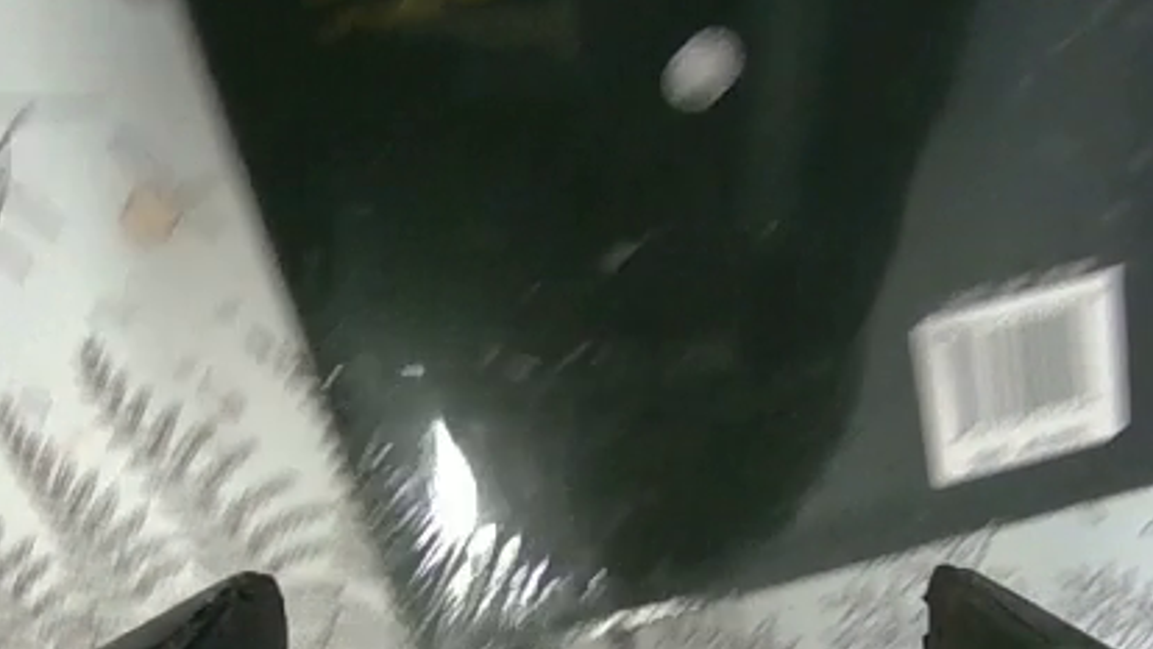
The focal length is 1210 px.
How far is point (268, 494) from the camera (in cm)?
22.4
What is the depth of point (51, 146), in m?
0.196
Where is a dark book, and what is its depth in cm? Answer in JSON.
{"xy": [689, 40], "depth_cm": 18.2}
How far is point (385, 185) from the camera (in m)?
0.186
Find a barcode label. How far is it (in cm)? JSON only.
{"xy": [1017, 355], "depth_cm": 20.8}
